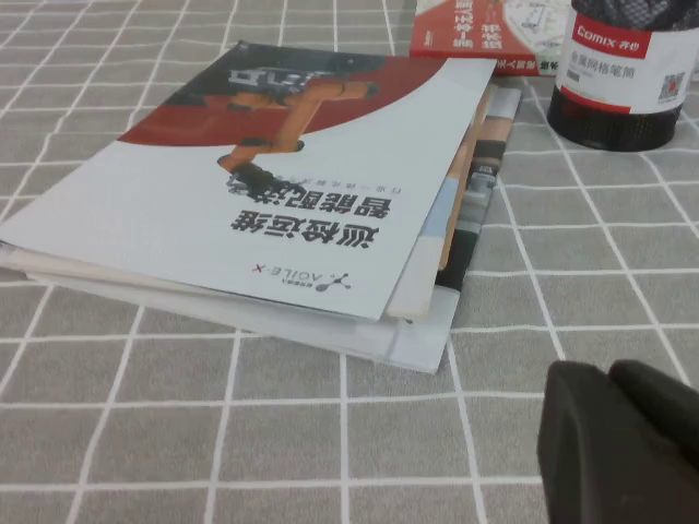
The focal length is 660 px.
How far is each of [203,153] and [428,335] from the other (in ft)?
0.661

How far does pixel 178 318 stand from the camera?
32.2cm

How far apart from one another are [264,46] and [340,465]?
407 millimetres

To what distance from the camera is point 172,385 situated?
29.0cm

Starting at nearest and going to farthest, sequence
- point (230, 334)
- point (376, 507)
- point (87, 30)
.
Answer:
point (376, 507)
point (230, 334)
point (87, 30)

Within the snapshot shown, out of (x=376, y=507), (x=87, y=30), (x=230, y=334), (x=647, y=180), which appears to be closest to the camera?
(x=376, y=507)

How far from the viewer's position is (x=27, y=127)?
48.3cm

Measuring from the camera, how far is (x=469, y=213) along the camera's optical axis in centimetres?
38.1

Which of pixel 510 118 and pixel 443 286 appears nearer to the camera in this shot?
pixel 443 286

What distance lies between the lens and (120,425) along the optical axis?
0.902 feet

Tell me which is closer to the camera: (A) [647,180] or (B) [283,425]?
(B) [283,425]

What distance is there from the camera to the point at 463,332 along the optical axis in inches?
12.18

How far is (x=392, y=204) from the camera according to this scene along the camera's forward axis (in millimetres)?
362

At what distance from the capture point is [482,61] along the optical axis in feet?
1.662

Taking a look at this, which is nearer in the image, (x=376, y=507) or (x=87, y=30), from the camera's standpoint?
(x=376, y=507)

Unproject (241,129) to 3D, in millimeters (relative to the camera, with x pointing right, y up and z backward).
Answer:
(-67, 95, -444)

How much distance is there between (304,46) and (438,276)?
330 millimetres

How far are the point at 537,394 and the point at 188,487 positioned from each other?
14.6cm

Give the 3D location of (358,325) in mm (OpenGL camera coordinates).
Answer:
(8, -25, -307)

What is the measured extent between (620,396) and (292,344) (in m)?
0.222

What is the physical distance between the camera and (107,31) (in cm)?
62.8

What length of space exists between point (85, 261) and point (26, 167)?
142mm

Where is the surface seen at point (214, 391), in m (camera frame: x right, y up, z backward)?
(-0.055, -0.052, -0.287)
